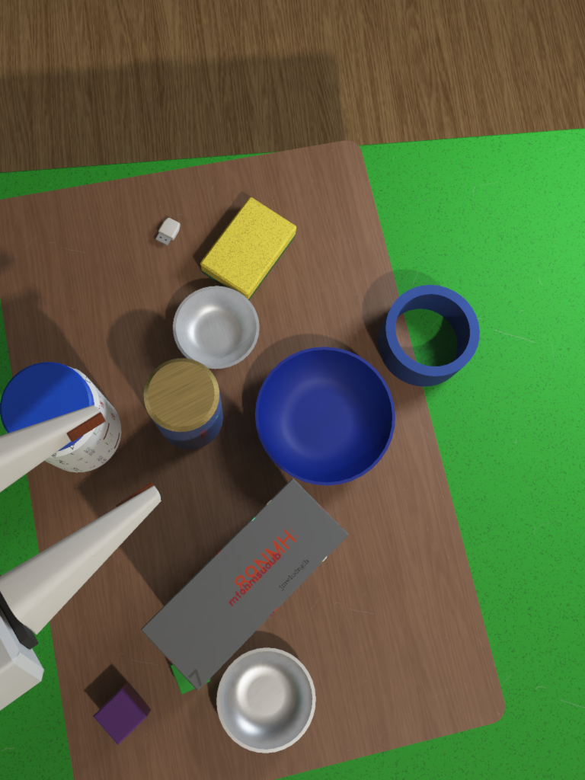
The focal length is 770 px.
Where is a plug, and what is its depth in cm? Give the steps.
Pixel: (167, 231)
Edge pixels: (162, 243), (173, 220)
Span in pixels = sqrt((173 - 162)**2 + (243 - 220)**2) = 25 px
True span ~ 2.8 cm
Depth = focal length * true span / span in pixels = 770 * 2.8 / 25 = 86.2 cm
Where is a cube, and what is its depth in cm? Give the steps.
Pixel: (122, 714)
Edge pixels: (108, 700), (135, 727)
Span in pixels = sqrt((135 - 108)**2 + (727 - 700)**2) = 38 px
True span ~ 3.4 cm
Depth = focal length * true span / span in pixels = 770 * 3.4 / 38 = 68.9 cm
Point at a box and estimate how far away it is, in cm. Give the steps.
Pixel: (244, 583)
Edge pixels: (169, 660), (321, 507)
Span in pixels = sqrt((321 - 169)**2 + (660 - 507)**2) = 216 px
True span ~ 15.6 cm
Depth = focal length * true span / span in pixels = 770 * 15.6 / 216 = 55.6 cm
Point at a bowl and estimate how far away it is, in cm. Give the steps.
Pixel: (325, 416)
Edge pixels: (255, 415), (394, 415)
Span in pixels = 394 - 255 = 139 px
True span ~ 13.9 cm
Depth = focal length * true span / span in pixels = 770 * 13.9 / 139 = 77.0 cm
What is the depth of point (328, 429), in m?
0.79
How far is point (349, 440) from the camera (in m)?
0.79
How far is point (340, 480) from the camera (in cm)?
75.4
